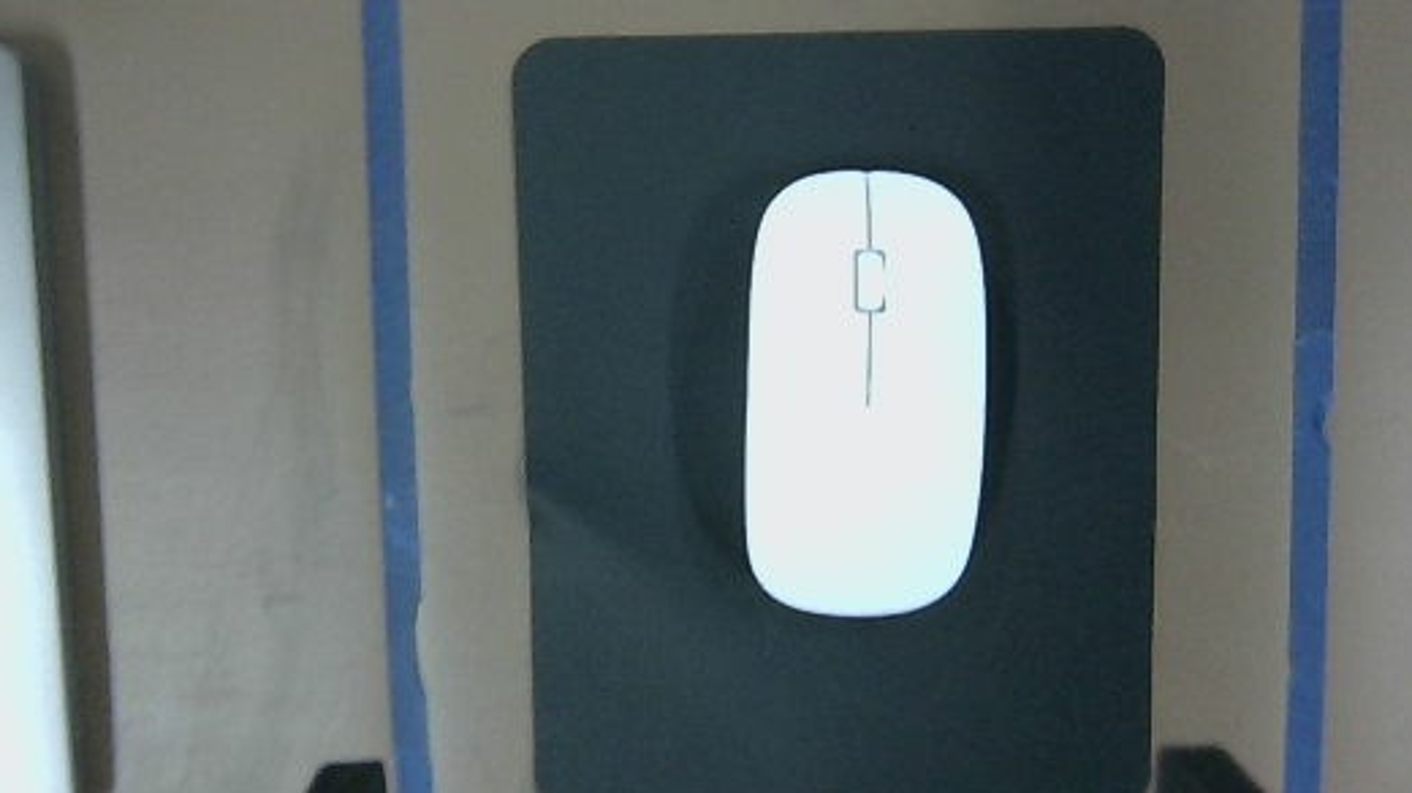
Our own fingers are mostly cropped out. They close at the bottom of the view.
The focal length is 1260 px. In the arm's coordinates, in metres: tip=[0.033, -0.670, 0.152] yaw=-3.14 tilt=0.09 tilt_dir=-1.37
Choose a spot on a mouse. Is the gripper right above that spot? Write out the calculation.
Mouse: pixel (867, 270)
Where the gripper would land: (731, 532)
Gap right in the picture ≈ 0.034 m
Gap up in the picture ≈ 0.068 m
Picture right, in the arm's axes = (cos(yaw), sin(yaw)) = (cos(-3.14), sin(-3.14)) = (-1.000, -0.002)
Picture up, in the arm's axes = (-sin(yaw), cos(yaw)) = (0.002, -1.000)
Move = gap right × picture right + gap up × picture up = 0.034 × (-1.000, -0.002) + 0.068 × (0.002, -1.000) = (-0.034, -0.068) m
New position = tip + move = (0.033, -0.670) + (-0.034, -0.068) = (-0.001, -0.738) m
Length of the move = √((-0.034)² + (-0.068)²) = 0.076 m
Lined up (within 0.02 m)? 0.076 ≥ 0.02, so no
